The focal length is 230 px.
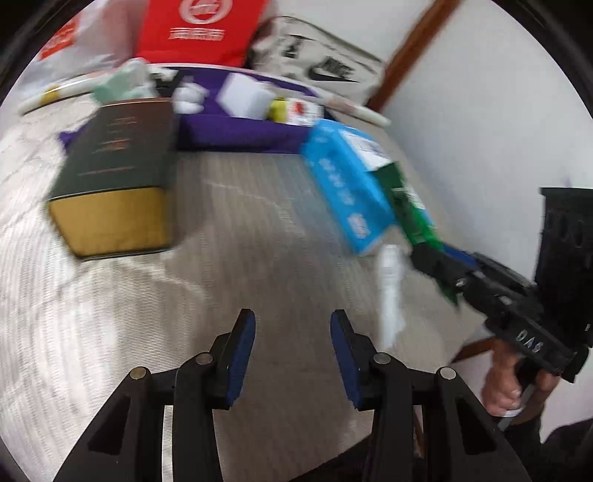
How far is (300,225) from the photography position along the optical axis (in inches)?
8.17

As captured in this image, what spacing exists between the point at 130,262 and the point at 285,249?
0.399ft

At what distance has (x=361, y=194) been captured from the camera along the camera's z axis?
19.4 centimetres

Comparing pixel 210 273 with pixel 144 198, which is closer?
pixel 144 198

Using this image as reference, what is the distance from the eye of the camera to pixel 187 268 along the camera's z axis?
0.14 meters

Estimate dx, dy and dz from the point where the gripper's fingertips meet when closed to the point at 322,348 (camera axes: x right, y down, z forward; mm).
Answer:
(22, 32, 26)

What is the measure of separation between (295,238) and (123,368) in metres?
0.17

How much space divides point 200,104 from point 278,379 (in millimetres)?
325

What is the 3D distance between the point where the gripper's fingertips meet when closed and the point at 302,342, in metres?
0.03

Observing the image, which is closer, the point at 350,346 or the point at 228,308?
the point at 350,346

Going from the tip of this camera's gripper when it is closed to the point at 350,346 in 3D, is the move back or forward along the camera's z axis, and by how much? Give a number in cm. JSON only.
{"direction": "back", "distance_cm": 4.6}

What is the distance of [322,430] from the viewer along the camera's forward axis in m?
0.12

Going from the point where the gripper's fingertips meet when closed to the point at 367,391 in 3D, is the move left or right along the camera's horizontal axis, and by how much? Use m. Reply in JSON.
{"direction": "right", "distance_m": 0.026}

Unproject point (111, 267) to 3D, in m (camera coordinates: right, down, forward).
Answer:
(-0.124, 0.007, 0.119)

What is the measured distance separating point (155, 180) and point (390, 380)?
13.5 cm

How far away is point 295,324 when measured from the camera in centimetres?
15.8

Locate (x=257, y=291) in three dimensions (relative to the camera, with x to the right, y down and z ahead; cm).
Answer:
(-2.5, 2.4, 15.9)

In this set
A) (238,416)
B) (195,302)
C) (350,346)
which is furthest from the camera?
(195,302)

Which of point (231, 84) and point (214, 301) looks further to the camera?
point (231, 84)

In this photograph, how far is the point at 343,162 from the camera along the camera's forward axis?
0.20 meters

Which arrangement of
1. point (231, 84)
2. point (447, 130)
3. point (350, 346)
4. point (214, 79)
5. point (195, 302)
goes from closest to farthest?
point (350, 346)
point (195, 302)
point (231, 84)
point (214, 79)
point (447, 130)

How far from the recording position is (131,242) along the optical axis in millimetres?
122

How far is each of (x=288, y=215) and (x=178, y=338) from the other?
14.1 cm

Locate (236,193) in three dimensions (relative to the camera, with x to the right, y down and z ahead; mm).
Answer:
(-51, -58, 197)

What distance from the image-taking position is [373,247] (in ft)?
0.68

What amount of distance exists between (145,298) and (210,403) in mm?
94

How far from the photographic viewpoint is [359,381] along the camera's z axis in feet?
0.23
